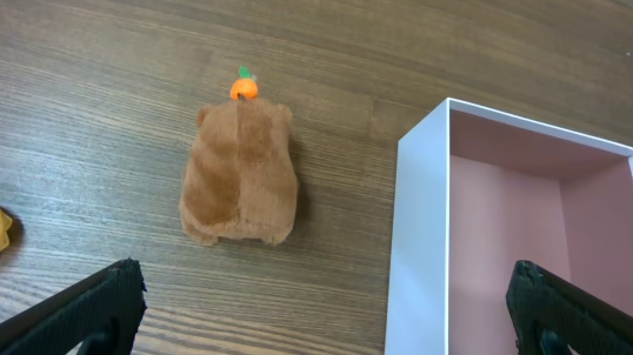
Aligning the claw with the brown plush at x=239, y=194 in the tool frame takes 5.4 centimeters left and 5.9 centimeters down.
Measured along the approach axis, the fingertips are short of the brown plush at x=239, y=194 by 12.7 centimeters.
